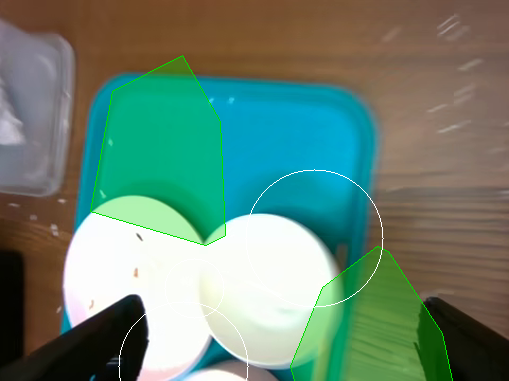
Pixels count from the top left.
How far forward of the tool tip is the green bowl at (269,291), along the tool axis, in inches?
6.2 in.
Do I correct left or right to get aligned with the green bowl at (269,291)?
Left.
